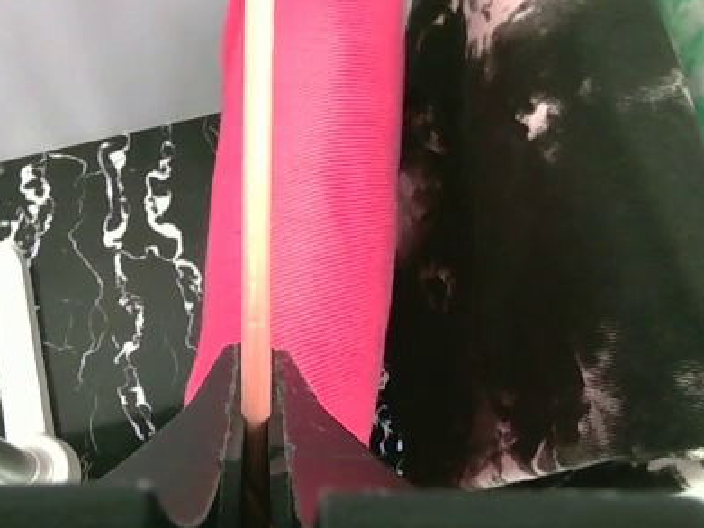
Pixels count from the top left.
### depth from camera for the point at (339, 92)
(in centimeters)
20.7 cm

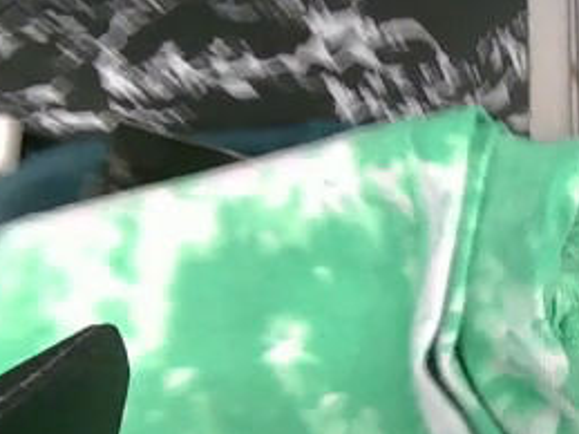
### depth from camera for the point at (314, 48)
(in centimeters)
42.6 cm

